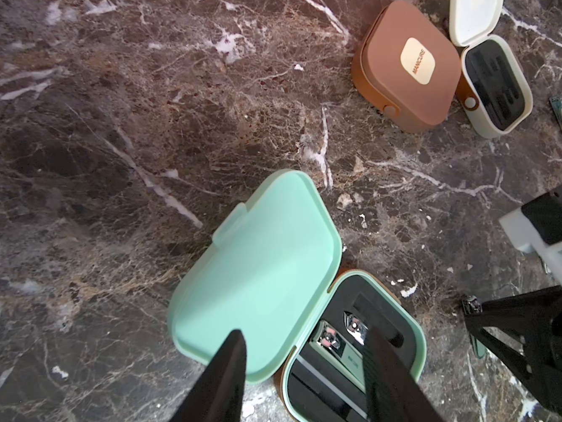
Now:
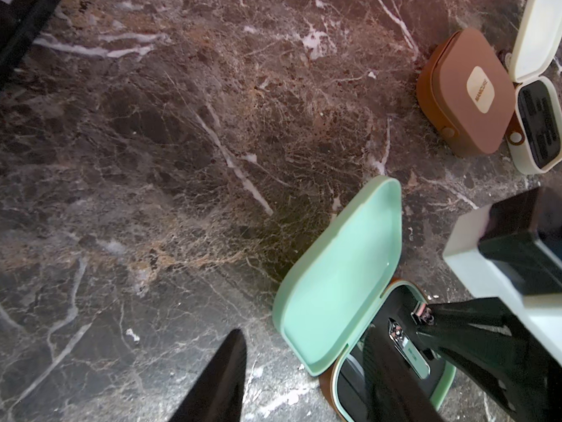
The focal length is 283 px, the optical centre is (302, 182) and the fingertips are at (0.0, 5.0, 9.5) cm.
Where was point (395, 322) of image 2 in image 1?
[351, 314]
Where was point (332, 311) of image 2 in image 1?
[271, 314]
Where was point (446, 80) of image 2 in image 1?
[376, 59]
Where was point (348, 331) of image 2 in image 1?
[295, 331]
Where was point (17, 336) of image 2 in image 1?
out of view
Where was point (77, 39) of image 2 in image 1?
out of view
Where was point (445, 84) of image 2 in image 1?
[375, 63]
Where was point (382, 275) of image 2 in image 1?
[327, 269]
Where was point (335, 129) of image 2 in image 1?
[264, 129]
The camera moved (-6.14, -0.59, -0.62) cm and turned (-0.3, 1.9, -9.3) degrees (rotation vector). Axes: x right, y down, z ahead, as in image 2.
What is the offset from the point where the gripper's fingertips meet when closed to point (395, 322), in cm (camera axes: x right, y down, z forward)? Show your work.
Match in image 1: (351, 314)
Lens distortion: small
Corrected for the turn = (351, 314) rotated by (0.3, -1.9, 9.3) degrees = (320, 317)
Disparity in x = 320 - 395 = -75 px
Pixels from centre = 320 - 302 = 18 px
Depth = (focal length * move right - pixels from centre * move ahead) / disparity = (283 * (-6.14) - 18 * (-0.62)) / (-75) = (-1737.62 - (-11.16)) / (-75) = -1726.46 / (-75) = 23.0 cm
Right of the camera ≈ 7.6 cm
Down from the camera ≈ 10.7 cm
From the fingertips = (right, down, depth) - fingertips = (7.6, 10.7, 23.0) - (0.0, 5.0, 9.5) = (7.6, 5.7, 13.5) cm
Would the fingertips close on that exact spot? no
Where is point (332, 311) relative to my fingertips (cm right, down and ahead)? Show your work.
Match in image 1: (271, 314)
Lens distortion: small
Corrected for the turn = (271, 314) rotated by (0.3, -1.9, 9.3) degrees = (241, 305)
Disparity in x = 241 - 332 = -91 px
Pixels from centre = 241 - 302 = -61 px
Depth = (focal length * move right - pixels from centre * move ahead) / disparity = (283 * (-6.14) - (-61) * (-0.62)) / (-91) = (-1737.62 - 37.82) / (-91) = -1775.44 / (-91) = 19.5 cm
Right of the camera ≈ 2.1 cm
Down from the camera ≈ 8.4 cm
From the fingertips = (right, down, depth) - fingertips = (2.1, 8.4, 19.5) - (0.0, 5.0, 9.5) = (2.1, 3.4, 10.0) cm
Would the fingertips close on that exact spot? no
